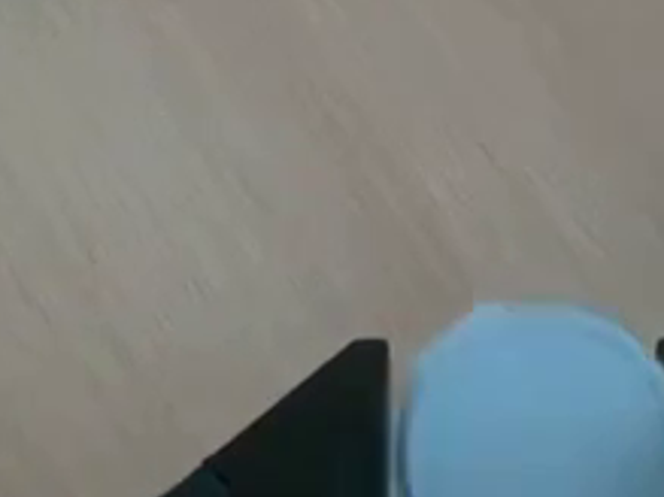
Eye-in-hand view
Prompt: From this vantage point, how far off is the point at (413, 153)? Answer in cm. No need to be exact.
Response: 15 cm

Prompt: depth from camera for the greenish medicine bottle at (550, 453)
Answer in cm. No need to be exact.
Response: 9 cm

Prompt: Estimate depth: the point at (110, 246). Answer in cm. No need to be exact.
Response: 15 cm

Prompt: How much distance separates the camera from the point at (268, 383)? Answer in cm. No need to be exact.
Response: 15 cm

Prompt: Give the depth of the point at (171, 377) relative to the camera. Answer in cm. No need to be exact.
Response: 15 cm

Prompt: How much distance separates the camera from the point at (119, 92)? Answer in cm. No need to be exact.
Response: 15 cm

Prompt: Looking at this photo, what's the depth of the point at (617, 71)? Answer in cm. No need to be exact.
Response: 15 cm

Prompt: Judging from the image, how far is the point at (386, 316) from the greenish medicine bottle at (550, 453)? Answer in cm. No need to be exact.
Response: 6 cm

